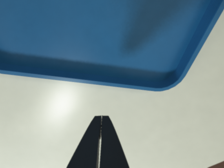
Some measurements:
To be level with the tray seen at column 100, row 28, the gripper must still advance 0.052 meters.
